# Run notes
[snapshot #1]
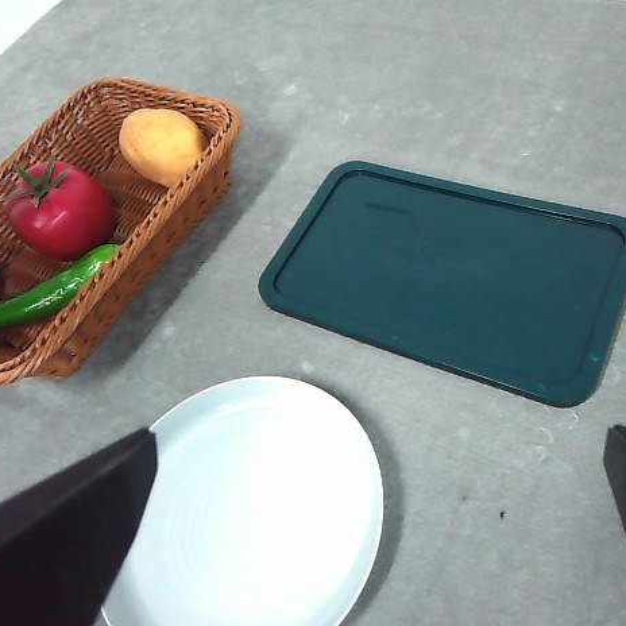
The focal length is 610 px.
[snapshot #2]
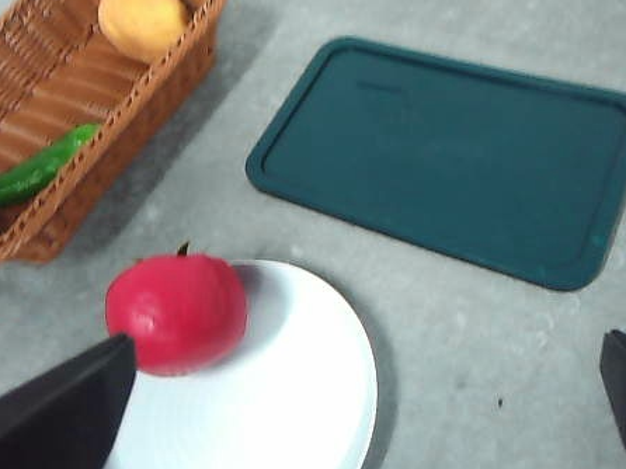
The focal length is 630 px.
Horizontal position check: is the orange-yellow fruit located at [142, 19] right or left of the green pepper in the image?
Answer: right
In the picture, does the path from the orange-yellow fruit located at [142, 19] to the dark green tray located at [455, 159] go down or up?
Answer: down
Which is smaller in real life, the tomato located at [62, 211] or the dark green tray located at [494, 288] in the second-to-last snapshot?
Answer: the tomato
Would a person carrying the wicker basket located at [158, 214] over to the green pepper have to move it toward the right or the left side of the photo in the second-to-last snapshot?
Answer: left
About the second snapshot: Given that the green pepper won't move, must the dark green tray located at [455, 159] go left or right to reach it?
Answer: left
